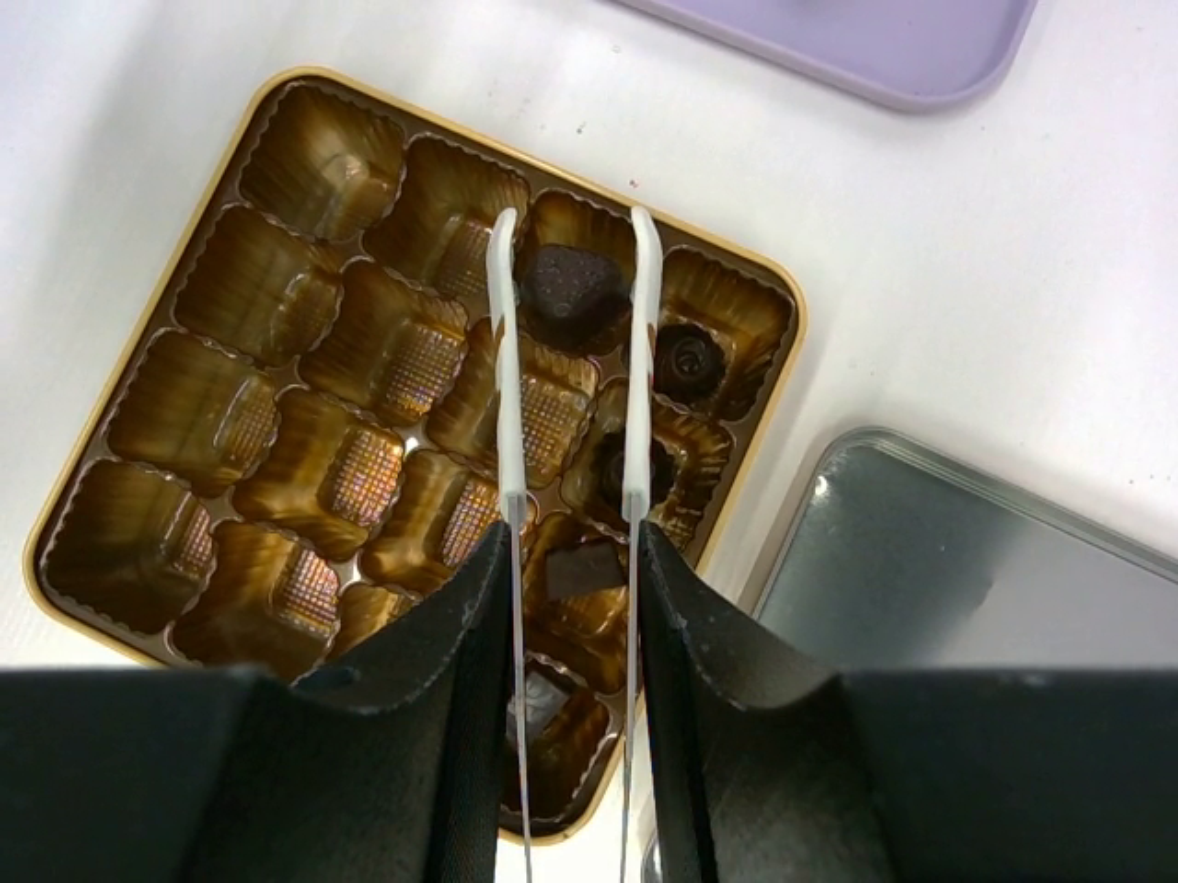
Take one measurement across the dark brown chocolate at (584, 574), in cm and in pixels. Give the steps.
Actual size ≈ 1.6 cm
Opposite edges: (578, 545), (588, 593)
Size in pixels = sqrt((588 - 578)^2 + (593 - 545)^2) = 49 px
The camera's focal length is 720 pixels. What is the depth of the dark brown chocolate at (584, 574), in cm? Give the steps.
Depth = focal length * actual size / size in pixels = 720 * 1.6 / 49 = 23.5 cm
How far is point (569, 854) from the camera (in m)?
0.249
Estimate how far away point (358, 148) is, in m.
0.244
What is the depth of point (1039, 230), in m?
0.267
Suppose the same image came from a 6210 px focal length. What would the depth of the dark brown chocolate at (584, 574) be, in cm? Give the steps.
Depth = focal length * actual size / size in pixels = 6210 * 1.6 / 49 = 202.8 cm
